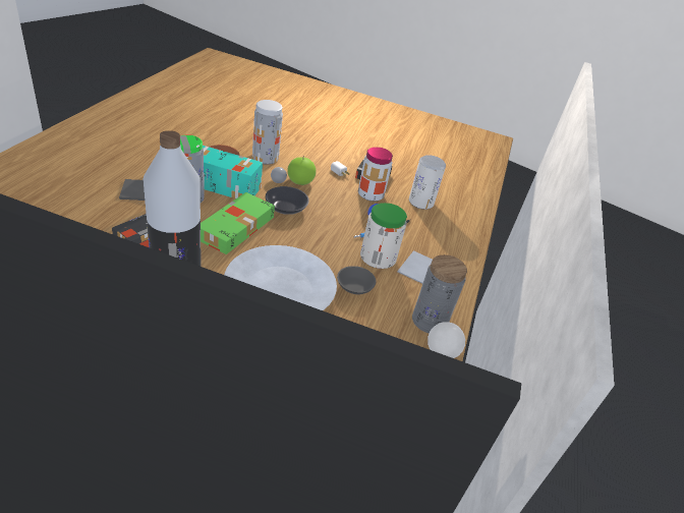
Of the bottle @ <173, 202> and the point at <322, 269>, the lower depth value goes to the bottle @ <173, 202>.
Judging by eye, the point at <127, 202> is 1.215 metres from the camera.
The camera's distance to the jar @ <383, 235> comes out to 1.107 metres.
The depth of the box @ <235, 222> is 1.159 metres.
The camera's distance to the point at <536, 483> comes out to 0.765 metres.
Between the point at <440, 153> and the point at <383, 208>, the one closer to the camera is the point at <383, 208>.
